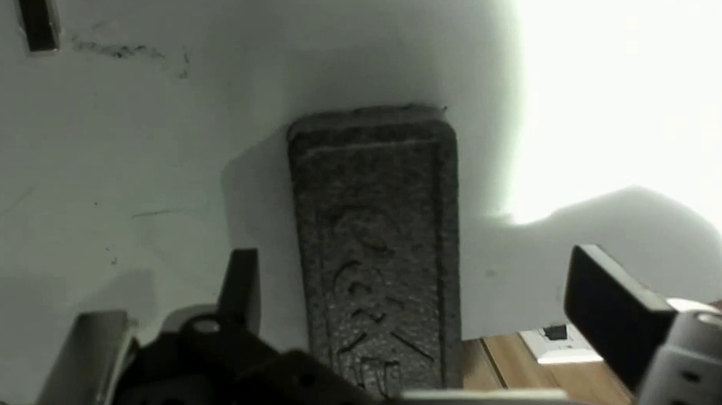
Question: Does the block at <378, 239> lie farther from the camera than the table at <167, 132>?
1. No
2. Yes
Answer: 1

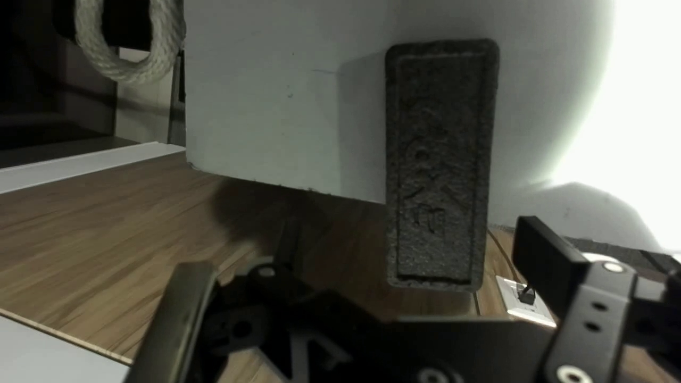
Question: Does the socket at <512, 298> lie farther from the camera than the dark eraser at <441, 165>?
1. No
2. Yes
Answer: 2

